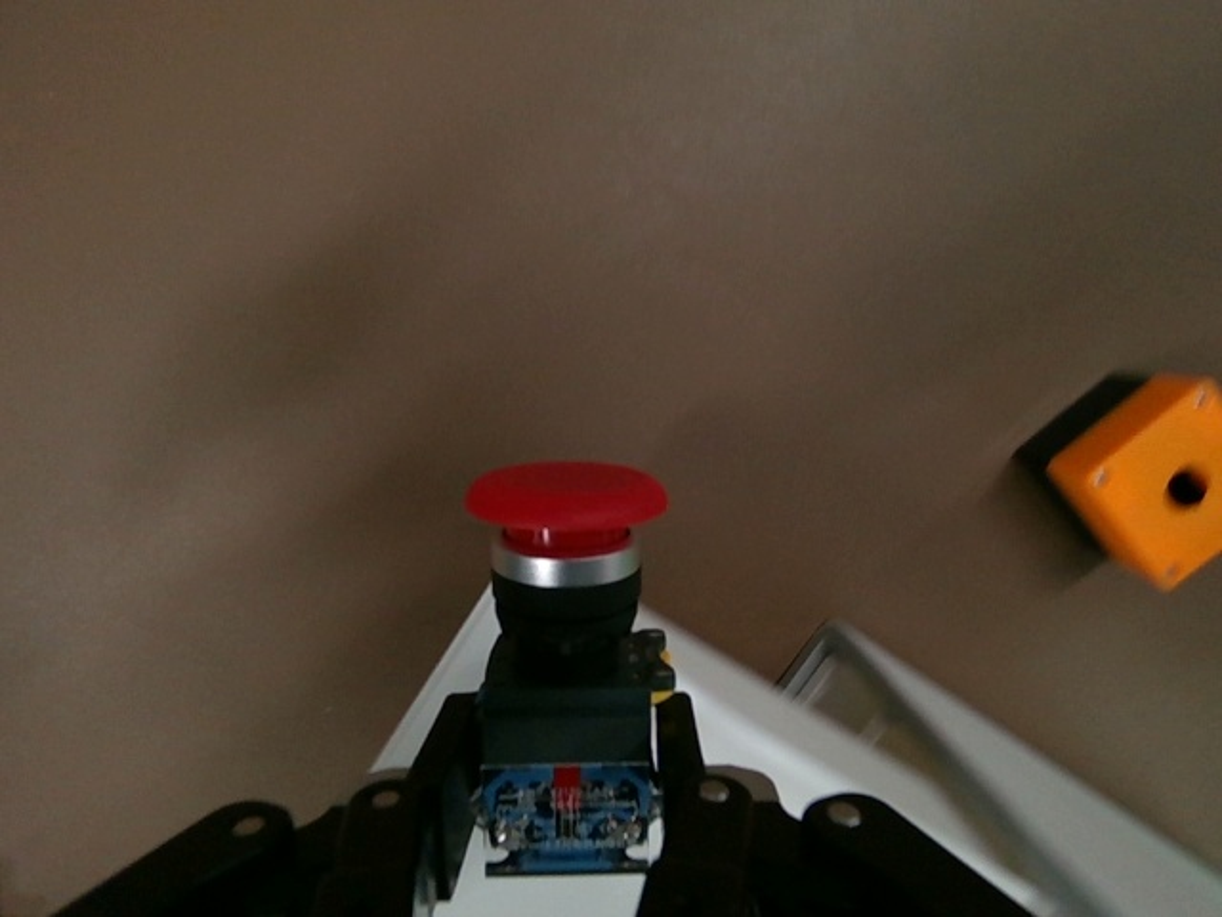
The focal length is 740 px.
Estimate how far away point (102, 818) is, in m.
0.438
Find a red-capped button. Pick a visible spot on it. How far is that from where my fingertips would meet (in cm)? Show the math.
Where the fingertips would meet: pixel (566, 730), depth ≈ 16.4 cm
Red-capped button: pixel (579, 507), depth ≈ 13.3 cm
Ahead = object depth − fingertip depth = 13.3 − 16.4 = -3.1 cm
Right of the fingertips ≈ 0.4 cm
Down from the fingertips ≈ -5.2 cm
Total distance = √(ahead² + right² + down²) = √((-3.1)² + 0.4² + (-5.2)²) = 6.1 cm
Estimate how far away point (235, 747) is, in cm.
43.3
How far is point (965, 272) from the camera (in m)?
0.393
